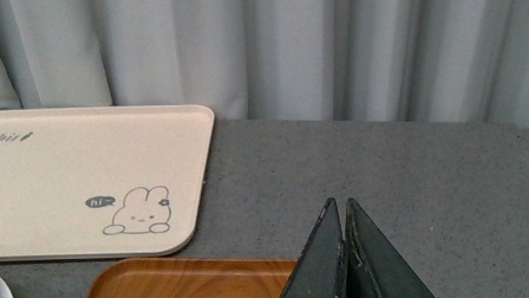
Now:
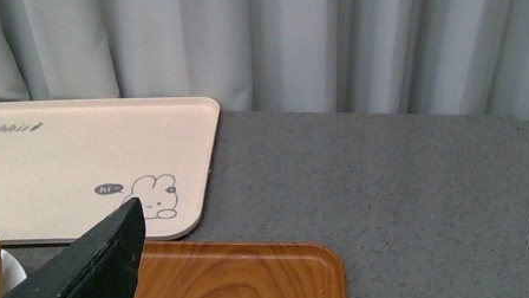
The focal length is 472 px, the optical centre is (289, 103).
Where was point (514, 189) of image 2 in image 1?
[515, 200]
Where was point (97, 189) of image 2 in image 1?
[88, 202]
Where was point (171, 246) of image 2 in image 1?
[164, 262]
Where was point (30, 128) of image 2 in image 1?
[20, 137]
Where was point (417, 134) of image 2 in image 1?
[416, 142]
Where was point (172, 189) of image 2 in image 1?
[166, 202]
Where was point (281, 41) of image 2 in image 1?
[277, 48]
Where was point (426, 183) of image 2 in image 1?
[426, 194]
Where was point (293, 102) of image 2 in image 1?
[289, 109]
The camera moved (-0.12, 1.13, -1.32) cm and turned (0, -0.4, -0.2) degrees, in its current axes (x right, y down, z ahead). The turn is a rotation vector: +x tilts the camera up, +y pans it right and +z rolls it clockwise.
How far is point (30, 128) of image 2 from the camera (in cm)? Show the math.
Match in image 1: (20, 137)
Lens distortion: small
Corrected for the turn = (20, 137) rotated by (0, 0.4, 0.2) degrees = (24, 136)
Parallax in y = 136 - 128 = 8 px, too small to triangulate
Estimated depth: about 64.6 cm
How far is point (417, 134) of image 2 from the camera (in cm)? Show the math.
Match in image 1: (416, 142)
Lens distortion: small
Corrected for the turn = (416, 142) rotated by (0, 0.4, 0.2) degrees = (419, 143)
Parallax in y = 143 - 134 = 9 px, too small to triangulate
Estimated depth: about 63.6 cm
